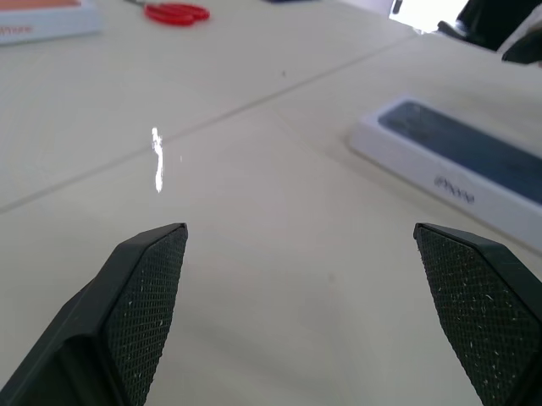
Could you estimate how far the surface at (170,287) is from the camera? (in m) 0.088 metres.
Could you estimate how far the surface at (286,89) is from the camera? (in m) 0.347 metres.
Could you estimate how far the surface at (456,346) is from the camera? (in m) 0.080 metres.
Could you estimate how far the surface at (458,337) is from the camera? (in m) 0.079 metres.
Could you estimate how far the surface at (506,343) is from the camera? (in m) 0.063 metres.
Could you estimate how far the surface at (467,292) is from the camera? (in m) 0.075 metres.
